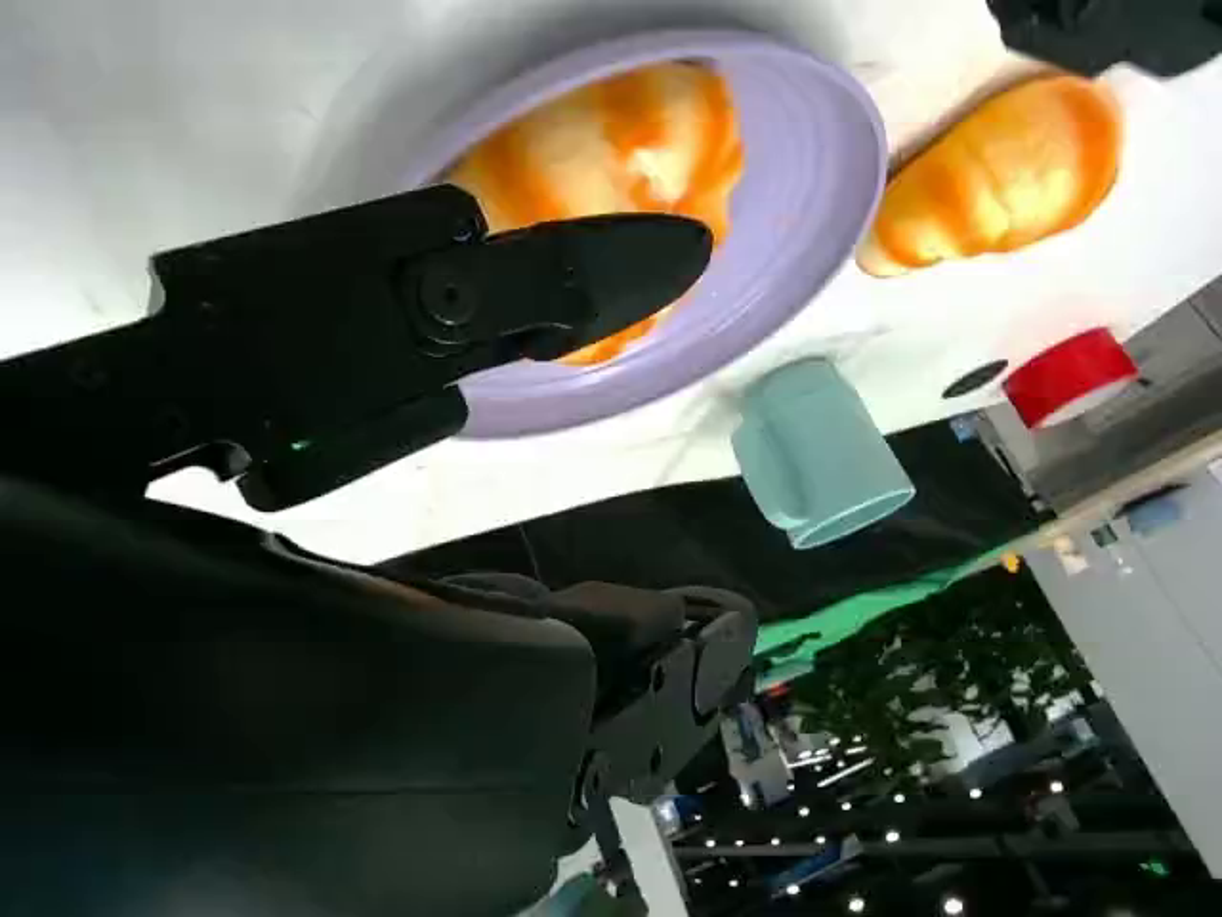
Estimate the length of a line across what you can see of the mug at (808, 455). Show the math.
Physical span ≈ 8.5 cm
Edge pixels: (751, 492), (870, 418)
Apparent span = √((870 − 751)² + (492 − 418)²) = 140 px
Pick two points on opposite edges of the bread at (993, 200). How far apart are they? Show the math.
Physical span ≈ 5.6 cm
Edge pixels: (963, 121), (1012, 249)
Apparent span = √((1012 − 963)² + (249 − 121)²) = 137 px
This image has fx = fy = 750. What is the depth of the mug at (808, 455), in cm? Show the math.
Depth = focal length × physical span ÷ apparent span = 750 × 8.5 ÷ 140 = 45.5 cm
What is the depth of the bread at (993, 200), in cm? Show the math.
Depth = focal length × physical span ÷ apparent span = 750 × 5.6 ÷ 137 = 30.7 cm
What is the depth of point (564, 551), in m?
0.898
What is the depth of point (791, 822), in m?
4.530
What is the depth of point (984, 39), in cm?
25.8
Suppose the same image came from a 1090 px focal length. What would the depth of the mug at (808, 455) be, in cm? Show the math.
Depth = focal length × physical span ÷ apparent span = 1090 × 8.5 ÷ 140 = 66.2 cm
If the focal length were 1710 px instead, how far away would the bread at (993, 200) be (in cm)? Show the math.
Depth = focal length × physical span ÷ apparent span = 1710 × 5.6 ÷ 137 = 69.9 cm
